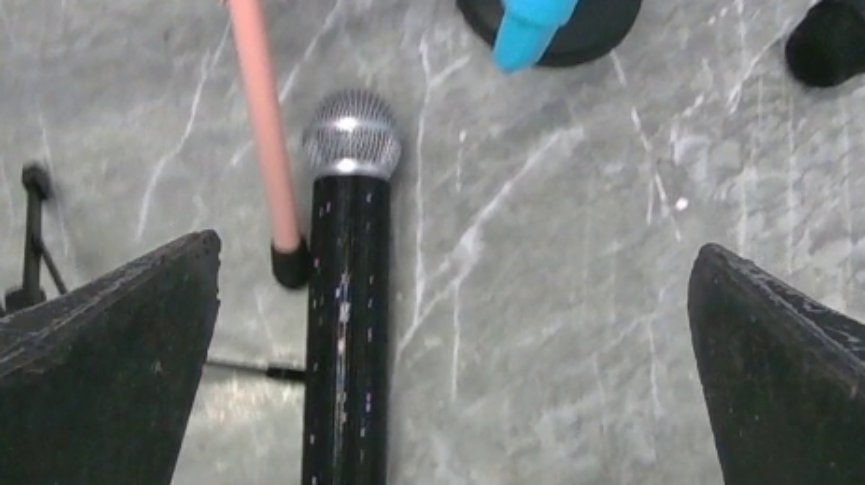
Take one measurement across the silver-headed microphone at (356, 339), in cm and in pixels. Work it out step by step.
Physical size ≈ 3.7 cm
Edge pixels: (306, 339), (386, 340)
Size in pixels = √((386 - 306)² + (340 - 339)²) = 80 px
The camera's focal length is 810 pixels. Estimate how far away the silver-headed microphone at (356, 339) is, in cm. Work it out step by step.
Depth = focal length · physical size / size in pixels = 810 · 3.7 / 80 = 37.5 cm
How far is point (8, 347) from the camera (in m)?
0.089
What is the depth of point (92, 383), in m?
0.101
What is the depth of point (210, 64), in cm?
44.7
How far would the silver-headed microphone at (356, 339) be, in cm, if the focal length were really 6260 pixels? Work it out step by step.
Depth = focal length · physical size / size in pixels = 6260 · 3.7 / 80 = 289.5 cm
